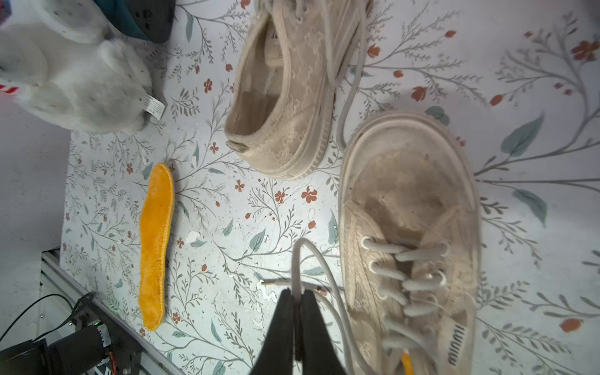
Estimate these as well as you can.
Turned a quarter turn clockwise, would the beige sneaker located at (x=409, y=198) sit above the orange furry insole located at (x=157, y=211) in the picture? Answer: no
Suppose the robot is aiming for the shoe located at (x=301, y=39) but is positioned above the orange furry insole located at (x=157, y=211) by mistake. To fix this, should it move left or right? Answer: right
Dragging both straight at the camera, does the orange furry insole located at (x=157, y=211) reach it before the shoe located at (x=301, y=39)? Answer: no
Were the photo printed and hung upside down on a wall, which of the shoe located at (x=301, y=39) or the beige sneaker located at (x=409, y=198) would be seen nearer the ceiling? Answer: the beige sneaker
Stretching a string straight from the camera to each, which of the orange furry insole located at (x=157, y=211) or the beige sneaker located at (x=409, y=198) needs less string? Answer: the beige sneaker
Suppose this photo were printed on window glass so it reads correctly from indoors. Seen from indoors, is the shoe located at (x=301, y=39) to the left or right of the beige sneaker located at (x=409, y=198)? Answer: left
